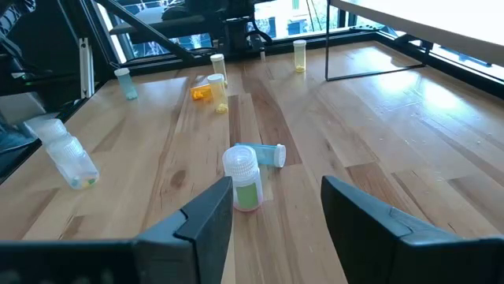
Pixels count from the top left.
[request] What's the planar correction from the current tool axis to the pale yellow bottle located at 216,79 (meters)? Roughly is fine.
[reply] left 0.08 m, up 0.01 m
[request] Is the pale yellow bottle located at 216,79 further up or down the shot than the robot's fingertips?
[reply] up
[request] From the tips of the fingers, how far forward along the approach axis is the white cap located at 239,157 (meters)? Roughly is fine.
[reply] 0.12 m
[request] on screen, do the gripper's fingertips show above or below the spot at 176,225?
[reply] above
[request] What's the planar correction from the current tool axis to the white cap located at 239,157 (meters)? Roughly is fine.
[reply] left 0.03 m, down 0.04 m
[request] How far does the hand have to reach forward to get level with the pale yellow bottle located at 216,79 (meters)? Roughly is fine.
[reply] 0.32 m
